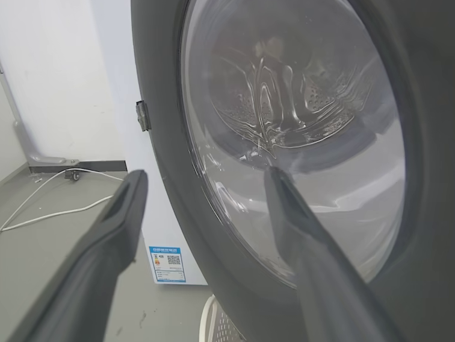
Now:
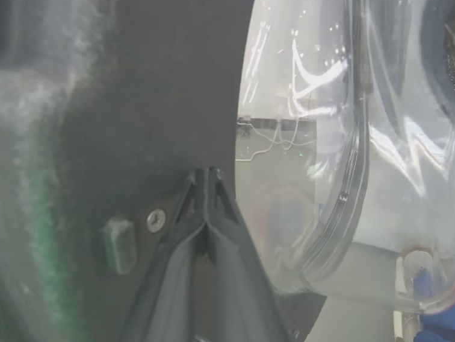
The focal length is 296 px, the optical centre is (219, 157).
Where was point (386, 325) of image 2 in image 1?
out of view
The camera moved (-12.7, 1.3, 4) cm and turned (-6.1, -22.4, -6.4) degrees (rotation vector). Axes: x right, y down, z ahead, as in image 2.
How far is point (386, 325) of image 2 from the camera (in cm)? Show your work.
Match in image 1: out of view, so can't triangulate
Depth ≈ 52.1 cm
